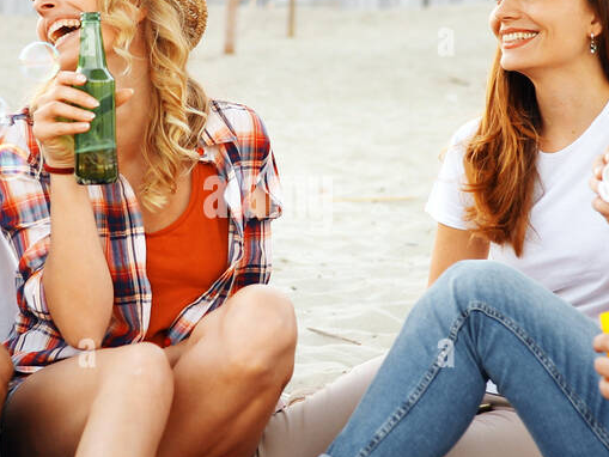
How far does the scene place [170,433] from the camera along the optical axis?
269 cm

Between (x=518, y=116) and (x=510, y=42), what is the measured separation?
195 millimetres

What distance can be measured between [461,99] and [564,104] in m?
10.0

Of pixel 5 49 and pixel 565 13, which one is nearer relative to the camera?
pixel 565 13

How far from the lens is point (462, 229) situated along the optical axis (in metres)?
3.13

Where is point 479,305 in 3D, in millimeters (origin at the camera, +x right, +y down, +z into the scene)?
(353, 157, 2433)

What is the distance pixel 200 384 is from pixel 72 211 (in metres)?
0.48

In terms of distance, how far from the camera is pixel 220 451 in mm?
2785

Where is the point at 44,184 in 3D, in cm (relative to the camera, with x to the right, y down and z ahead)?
(-61, -10, 281)

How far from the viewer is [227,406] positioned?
2652mm

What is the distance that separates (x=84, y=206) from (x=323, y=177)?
6.63 metres

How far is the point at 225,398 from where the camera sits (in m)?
2.63

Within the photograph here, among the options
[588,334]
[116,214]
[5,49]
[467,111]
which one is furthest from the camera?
[5,49]

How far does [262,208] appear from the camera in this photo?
3010mm

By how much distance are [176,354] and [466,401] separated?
0.70m

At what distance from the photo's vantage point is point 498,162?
10.0ft

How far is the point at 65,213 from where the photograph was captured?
268 cm

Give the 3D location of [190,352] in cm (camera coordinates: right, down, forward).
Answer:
(-25, 28, 267)

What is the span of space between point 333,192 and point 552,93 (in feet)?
18.5

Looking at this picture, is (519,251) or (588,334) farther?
(519,251)

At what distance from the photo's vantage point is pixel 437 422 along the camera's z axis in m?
2.46

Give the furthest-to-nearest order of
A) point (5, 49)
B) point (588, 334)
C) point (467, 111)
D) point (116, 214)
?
point (5, 49) > point (467, 111) > point (116, 214) > point (588, 334)

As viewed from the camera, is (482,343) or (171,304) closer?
(482,343)
